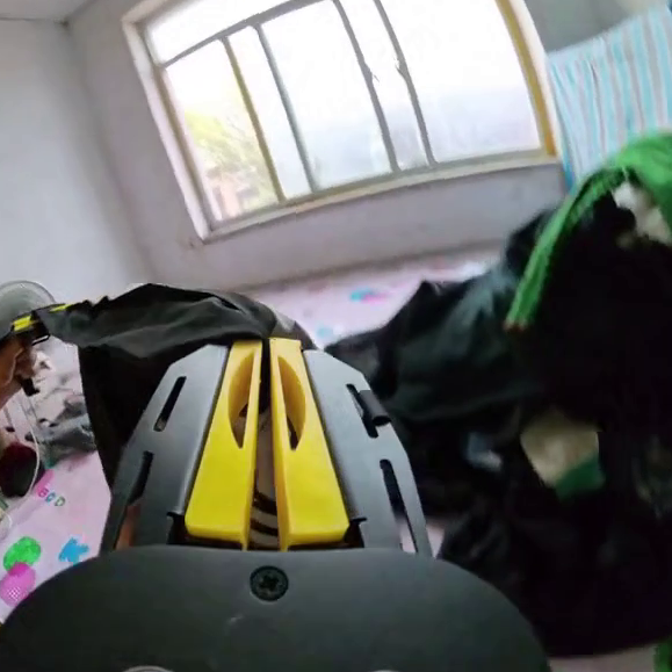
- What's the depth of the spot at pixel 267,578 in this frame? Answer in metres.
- The range from the camera to the spot at pixel 267,578 is 0.047 metres.
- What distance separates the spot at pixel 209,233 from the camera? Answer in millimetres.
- The camera is separated from the spot at pixel 209,233 by 2188 millimetres.
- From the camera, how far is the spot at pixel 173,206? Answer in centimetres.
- Measured from the camera, the spot at pixel 173,206 is 205.7 centimetres away.
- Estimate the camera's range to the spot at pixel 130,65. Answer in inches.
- Relative to the camera, the spot at pixel 130,65 sits at a depth of 60.5 inches.
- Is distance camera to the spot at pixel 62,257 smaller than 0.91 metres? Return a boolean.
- False
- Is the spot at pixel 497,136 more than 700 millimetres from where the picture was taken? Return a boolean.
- True
